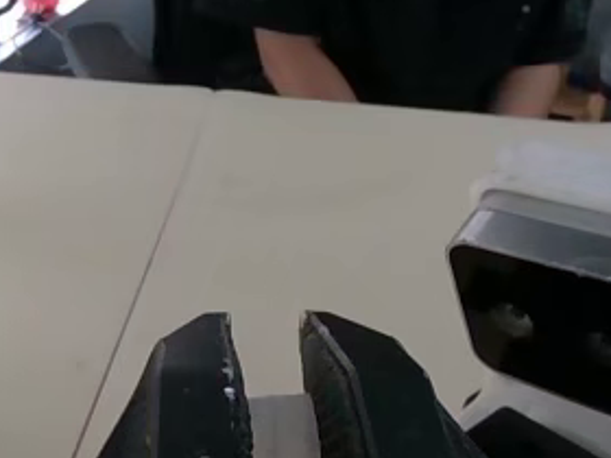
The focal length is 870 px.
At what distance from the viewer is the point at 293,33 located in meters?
0.931

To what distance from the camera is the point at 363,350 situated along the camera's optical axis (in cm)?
8.8

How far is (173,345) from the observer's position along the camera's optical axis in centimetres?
8.9

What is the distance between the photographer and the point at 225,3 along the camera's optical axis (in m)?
0.934

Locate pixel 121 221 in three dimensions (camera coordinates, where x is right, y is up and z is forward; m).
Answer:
(-0.122, 0.005, 0.562)

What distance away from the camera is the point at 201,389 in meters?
0.078

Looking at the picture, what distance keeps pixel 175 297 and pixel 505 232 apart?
356 millimetres

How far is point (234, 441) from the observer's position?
0.232 feet

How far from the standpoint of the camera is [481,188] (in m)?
0.177

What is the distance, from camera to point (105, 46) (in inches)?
41.81

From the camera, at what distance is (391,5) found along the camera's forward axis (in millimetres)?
939

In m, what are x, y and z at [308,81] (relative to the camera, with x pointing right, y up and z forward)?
(0.000, 0.156, 0.943)

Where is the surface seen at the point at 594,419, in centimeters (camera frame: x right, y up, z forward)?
(6.0, -4.1, 19.1)
